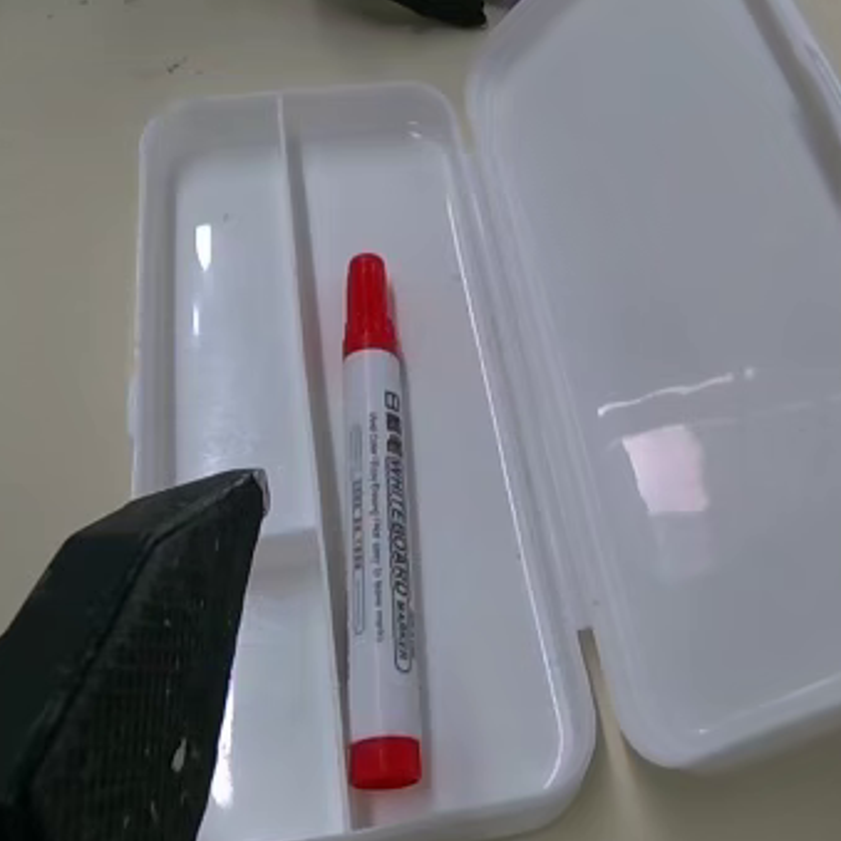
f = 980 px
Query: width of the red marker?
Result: 0.014 m.
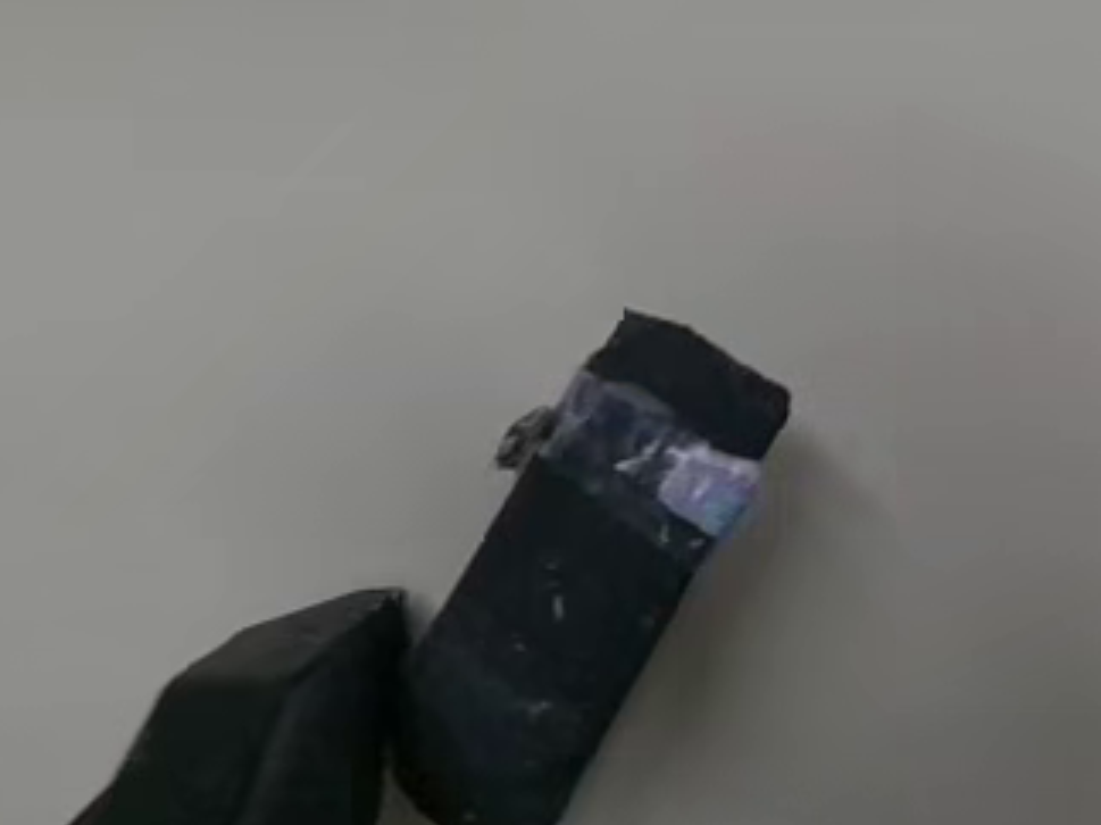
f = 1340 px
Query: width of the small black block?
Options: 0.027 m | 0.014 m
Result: 0.014 m
